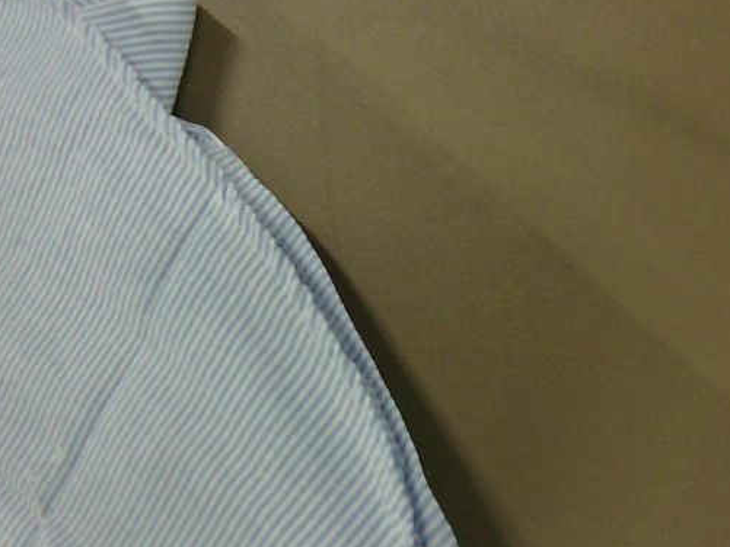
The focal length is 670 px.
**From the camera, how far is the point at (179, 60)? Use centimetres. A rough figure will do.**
It's about 20 centimetres away.

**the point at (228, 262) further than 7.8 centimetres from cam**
Yes

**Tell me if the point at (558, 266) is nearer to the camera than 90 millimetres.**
No

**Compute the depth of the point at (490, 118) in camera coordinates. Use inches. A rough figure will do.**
Estimated at 7 inches.

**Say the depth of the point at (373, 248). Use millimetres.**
Maybe 188 millimetres.

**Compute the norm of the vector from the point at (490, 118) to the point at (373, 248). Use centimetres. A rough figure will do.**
approx 5 centimetres

